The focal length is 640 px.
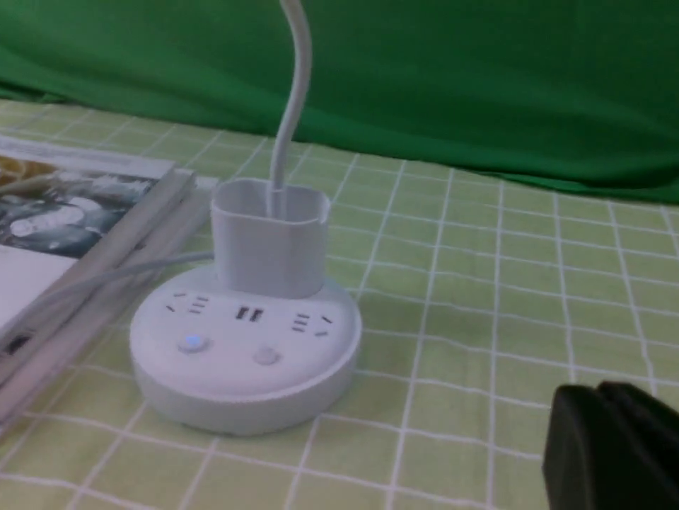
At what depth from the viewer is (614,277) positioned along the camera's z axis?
1.588 feet

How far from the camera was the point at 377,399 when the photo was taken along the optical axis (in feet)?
1.188

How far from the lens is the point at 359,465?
12.76 inches

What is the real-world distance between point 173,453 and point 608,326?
294 millimetres

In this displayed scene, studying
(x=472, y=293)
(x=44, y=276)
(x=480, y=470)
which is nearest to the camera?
(x=480, y=470)

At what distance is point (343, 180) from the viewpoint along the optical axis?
58.0cm

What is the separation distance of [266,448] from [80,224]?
0.189 metres

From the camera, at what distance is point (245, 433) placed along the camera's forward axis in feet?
1.091

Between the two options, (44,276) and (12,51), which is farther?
(12,51)

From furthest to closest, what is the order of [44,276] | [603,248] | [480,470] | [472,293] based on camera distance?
[603,248]
[472,293]
[44,276]
[480,470]

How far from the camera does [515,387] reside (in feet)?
1.250

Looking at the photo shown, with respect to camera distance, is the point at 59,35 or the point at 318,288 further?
the point at 59,35

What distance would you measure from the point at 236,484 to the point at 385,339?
13.8cm

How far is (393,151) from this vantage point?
0.618m

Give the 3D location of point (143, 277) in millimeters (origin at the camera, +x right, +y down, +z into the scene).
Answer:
(-134, 15, 440)

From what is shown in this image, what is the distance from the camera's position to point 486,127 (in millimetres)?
588

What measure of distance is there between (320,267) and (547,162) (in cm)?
30.8

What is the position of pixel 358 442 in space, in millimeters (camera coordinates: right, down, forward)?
(10, 99, 336)

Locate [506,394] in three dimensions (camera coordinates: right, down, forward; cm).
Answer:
(9.8, 8.2, 37.5)

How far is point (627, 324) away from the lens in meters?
0.438

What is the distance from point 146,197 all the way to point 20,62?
1.165ft

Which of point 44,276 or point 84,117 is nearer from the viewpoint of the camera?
point 44,276

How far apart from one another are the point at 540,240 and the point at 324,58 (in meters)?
0.255
